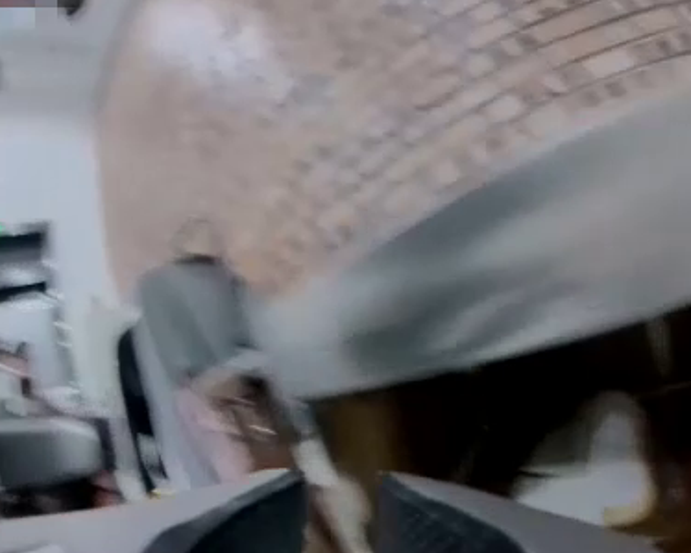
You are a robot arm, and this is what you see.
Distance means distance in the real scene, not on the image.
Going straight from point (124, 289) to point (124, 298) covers 10 cm.
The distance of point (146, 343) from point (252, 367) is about 43 cm.
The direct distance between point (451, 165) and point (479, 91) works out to 18 cm.
